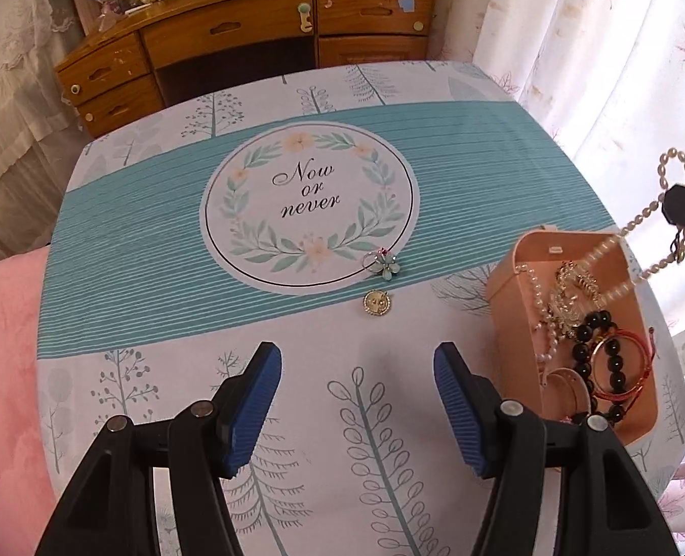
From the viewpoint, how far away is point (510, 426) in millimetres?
66

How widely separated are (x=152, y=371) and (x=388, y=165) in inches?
11.11

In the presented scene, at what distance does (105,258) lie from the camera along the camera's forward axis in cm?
25.0

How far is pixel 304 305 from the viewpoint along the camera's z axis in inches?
9.04

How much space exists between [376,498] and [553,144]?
440 mm

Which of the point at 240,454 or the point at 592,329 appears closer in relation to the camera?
the point at 240,454

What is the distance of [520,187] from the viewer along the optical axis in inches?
11.03

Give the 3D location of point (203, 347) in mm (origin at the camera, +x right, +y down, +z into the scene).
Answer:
(-106, 54, 215)

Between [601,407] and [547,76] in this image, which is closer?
[601,407]

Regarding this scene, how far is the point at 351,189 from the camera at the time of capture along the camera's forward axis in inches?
10.87

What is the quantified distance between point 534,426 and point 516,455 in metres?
0.013

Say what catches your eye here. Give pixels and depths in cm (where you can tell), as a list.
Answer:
- gold charm [377, 303]: 22.5 cm
- pink box [640, 420]

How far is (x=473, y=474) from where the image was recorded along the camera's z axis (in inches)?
6.77

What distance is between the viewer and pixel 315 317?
22.5 centimetres

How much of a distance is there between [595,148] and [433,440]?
460 millimetres

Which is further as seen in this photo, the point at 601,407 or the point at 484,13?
the point at 484,13

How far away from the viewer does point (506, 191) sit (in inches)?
10.93

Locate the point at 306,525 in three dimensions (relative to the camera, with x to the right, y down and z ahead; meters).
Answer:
(-0.027, 0.168, 0.161)
